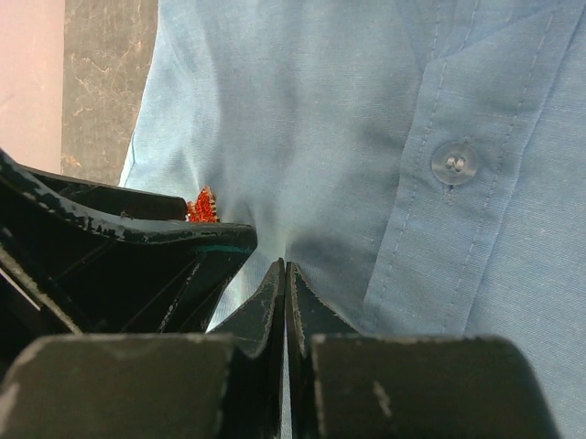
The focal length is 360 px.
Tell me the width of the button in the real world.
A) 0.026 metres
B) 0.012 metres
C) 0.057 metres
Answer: B
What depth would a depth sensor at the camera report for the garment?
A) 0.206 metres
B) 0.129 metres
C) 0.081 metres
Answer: B
